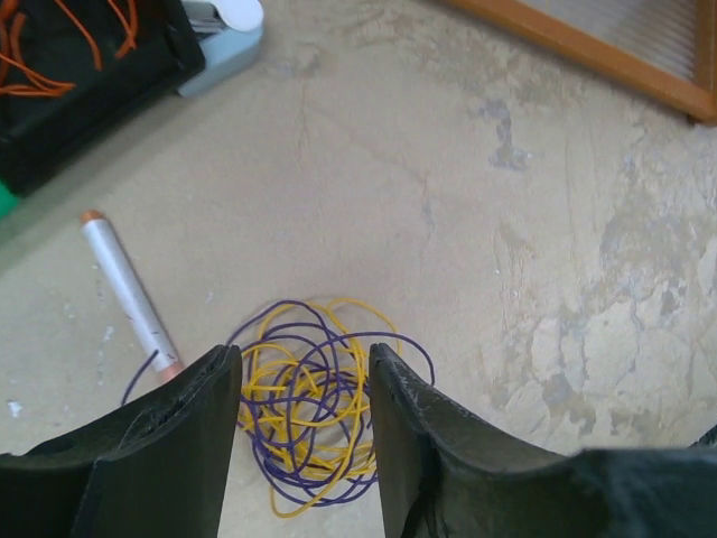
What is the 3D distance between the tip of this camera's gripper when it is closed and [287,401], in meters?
0.132

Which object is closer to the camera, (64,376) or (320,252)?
(64,376)

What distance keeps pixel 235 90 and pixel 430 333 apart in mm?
195

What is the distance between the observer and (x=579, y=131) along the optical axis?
0.386 m

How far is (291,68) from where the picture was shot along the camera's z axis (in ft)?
1.022

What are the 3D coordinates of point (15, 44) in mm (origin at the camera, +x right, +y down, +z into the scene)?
(-181, -118, 240)

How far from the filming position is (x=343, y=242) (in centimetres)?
30.1

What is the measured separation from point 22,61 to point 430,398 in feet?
0.907

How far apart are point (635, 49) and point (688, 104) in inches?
2.55

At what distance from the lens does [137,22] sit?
0.858 ft

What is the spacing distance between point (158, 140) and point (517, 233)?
0.244 meters

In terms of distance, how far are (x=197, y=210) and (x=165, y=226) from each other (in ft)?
0.068

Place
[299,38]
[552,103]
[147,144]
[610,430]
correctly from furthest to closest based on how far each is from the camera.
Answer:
[552,103], [610,430], [299,38], [147,144]

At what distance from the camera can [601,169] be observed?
0.386 m

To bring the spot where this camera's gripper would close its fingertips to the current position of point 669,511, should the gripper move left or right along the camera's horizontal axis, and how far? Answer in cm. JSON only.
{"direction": "right", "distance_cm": 3.7}

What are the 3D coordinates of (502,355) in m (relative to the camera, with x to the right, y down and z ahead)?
(0.095, 0.057, 0.324)

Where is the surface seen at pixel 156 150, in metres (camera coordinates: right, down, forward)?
(-0.117, -0.068, 0.272)

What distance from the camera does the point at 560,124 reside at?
381 mm

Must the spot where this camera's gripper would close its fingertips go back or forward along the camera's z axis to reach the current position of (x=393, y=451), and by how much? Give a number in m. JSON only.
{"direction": "back", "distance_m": 0.050}

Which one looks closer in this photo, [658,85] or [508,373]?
[508,373]

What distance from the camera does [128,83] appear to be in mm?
236

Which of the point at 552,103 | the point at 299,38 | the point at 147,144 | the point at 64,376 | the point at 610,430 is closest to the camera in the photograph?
the point at 64,376

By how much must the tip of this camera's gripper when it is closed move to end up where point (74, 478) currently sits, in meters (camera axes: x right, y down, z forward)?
(-0.013, -0.004, -0.099)

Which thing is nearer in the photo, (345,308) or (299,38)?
(345,308)

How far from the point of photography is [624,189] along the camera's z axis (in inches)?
15.35

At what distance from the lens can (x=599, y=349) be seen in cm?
35.2

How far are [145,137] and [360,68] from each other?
5.90 inches
